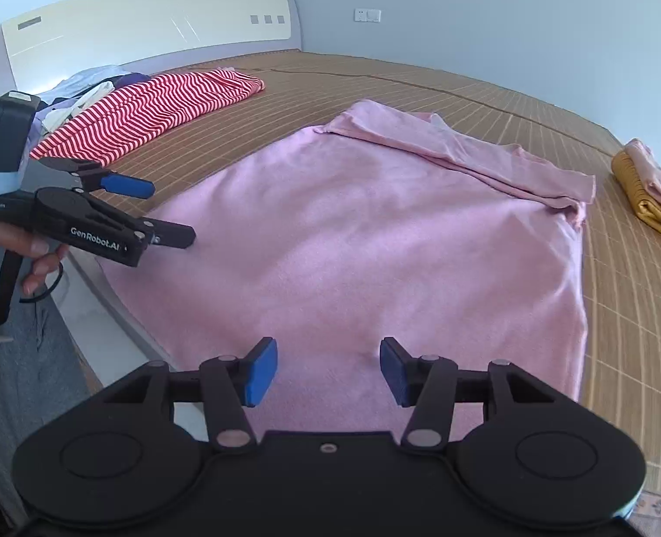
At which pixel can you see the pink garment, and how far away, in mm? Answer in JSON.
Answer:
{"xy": [374, 244], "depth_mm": 232}

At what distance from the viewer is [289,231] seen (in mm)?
243

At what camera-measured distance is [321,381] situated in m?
0.16

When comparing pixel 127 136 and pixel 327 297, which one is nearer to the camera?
pixel 327 297

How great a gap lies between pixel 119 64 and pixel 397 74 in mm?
1183

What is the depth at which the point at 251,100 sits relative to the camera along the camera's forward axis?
58.7 cm

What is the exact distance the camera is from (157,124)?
1.528ft

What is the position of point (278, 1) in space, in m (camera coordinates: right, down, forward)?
(-0.325, -1.701, 1.523)

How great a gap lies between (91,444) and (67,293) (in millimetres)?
234

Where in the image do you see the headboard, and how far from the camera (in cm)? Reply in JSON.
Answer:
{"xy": [134, 31], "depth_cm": 96.1}

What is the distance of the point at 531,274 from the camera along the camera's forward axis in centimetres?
20.8

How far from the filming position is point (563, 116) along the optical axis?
37.19 inches

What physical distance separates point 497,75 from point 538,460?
1.86m

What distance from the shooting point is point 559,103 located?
120.0cm

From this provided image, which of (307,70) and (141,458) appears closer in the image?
(141,458)

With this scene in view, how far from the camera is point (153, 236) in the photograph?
0.20 metres

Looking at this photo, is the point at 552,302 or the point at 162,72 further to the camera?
the point at 162,72

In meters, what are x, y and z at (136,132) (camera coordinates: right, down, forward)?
(-0.325, -0.227, 0.439)

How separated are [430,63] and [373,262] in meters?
1.80
